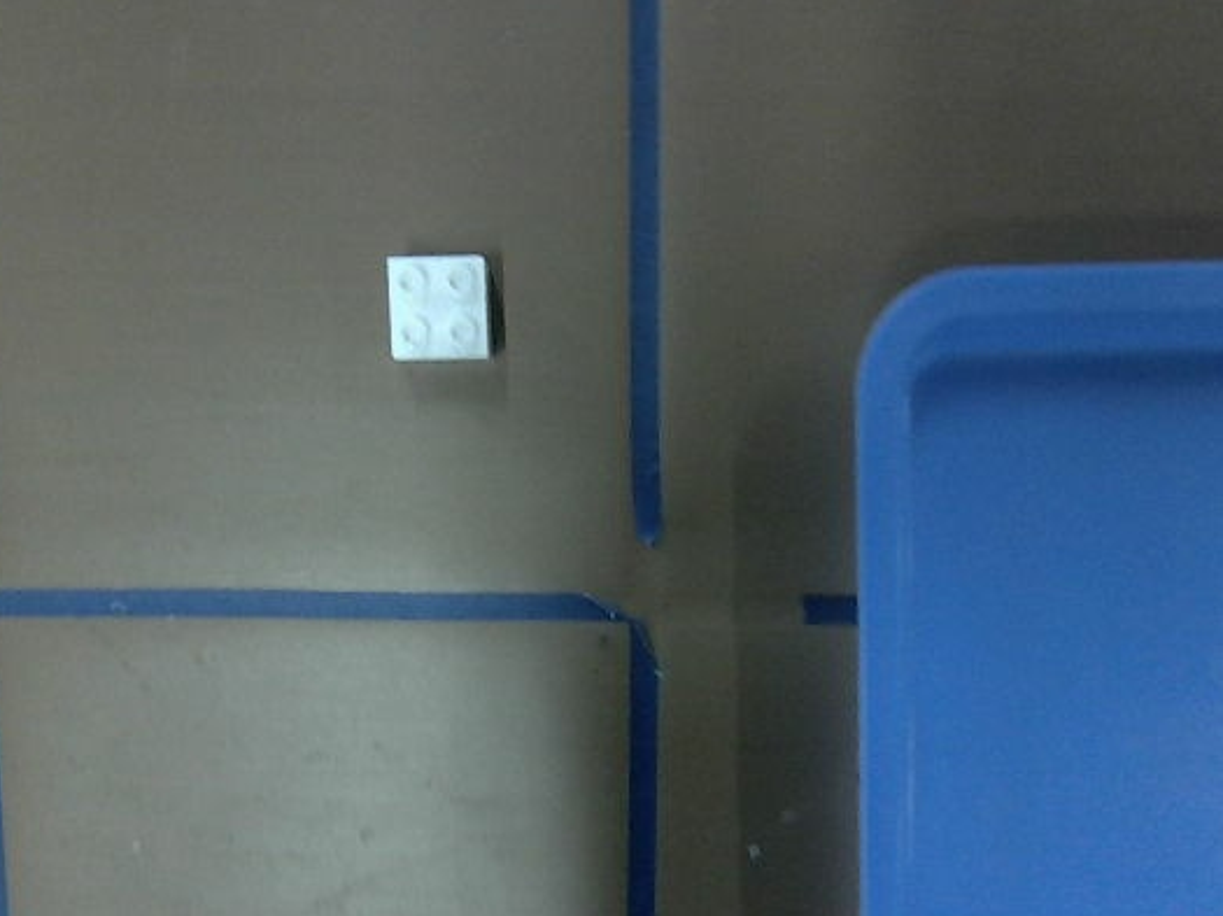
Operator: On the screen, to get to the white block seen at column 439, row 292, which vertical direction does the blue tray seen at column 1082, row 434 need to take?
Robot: Up.
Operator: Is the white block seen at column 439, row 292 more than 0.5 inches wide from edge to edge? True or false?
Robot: True.
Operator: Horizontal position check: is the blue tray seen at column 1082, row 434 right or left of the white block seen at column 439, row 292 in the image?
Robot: Right.
